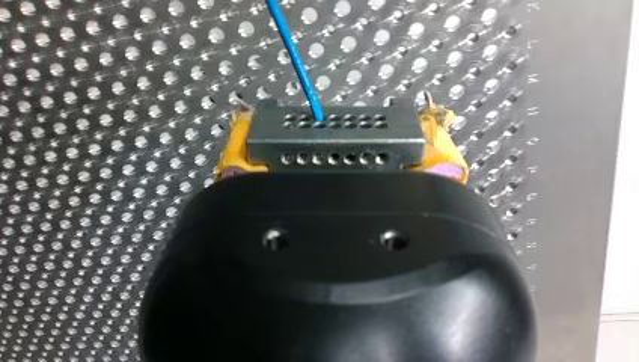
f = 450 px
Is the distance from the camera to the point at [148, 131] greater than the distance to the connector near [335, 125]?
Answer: yes
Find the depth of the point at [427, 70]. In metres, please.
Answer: That's 0.274 m.
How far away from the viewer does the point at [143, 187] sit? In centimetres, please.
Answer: Estimated at 35.1 cm.
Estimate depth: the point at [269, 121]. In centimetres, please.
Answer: Somewhere near 12.7 cm.
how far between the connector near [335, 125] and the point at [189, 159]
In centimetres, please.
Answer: Roughly 22.9 cm.
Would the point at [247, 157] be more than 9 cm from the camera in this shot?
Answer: yes
